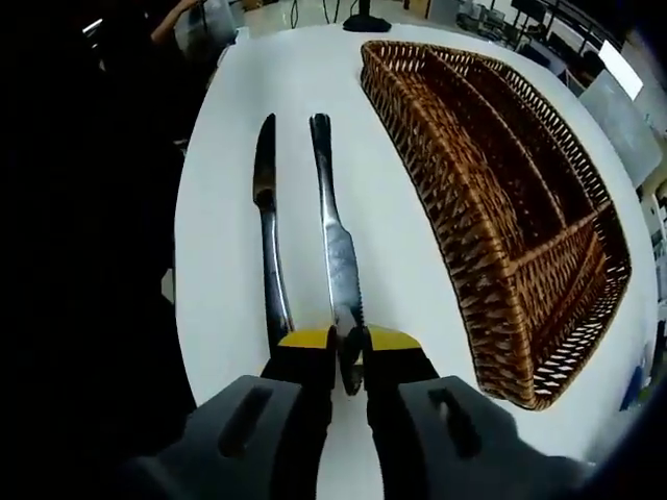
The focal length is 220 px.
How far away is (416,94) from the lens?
20.3 centimetres

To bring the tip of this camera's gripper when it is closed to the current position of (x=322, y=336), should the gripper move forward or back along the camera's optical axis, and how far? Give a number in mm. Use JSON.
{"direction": "back", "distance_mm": 31}

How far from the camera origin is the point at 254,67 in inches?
9.81

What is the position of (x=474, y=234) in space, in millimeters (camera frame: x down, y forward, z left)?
(1, 105, -70)

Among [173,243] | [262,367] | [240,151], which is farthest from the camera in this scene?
[240,151]

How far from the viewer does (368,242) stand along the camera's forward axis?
145mm

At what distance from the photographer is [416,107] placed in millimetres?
127

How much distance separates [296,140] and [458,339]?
20.1cm

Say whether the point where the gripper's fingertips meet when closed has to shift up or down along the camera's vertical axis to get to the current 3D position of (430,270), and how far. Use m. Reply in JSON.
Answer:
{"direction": "up", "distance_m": 0.030}

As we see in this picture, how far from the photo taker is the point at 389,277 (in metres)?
0.136

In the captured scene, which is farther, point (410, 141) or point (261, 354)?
point (410, 141)

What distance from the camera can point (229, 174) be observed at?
6.60 inches

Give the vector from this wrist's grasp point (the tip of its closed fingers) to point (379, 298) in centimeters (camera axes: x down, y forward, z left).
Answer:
(-1.5, 0.3, -1.0)

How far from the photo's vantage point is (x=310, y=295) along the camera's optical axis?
0.132 metres

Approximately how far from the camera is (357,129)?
0.605 feet

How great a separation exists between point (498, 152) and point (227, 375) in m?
0.275

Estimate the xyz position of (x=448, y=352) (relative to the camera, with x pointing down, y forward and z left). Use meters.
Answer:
(0.077, 0.116, -0.067)

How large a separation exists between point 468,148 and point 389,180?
0.090 meters

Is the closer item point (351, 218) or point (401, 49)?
point (351, 218)

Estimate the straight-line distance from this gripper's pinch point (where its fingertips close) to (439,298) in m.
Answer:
0.051

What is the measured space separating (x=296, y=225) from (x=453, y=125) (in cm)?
17.8

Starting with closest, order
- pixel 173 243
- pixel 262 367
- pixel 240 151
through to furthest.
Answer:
pixel 262 367 < pixel 173 243 < pixel 240 151

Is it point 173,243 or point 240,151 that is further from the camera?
point 240,151

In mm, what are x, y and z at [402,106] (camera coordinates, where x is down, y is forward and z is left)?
(-95, 143, -43)

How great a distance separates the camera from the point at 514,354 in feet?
0.246

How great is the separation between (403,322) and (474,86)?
311mm

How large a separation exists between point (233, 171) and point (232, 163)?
0.035 feet
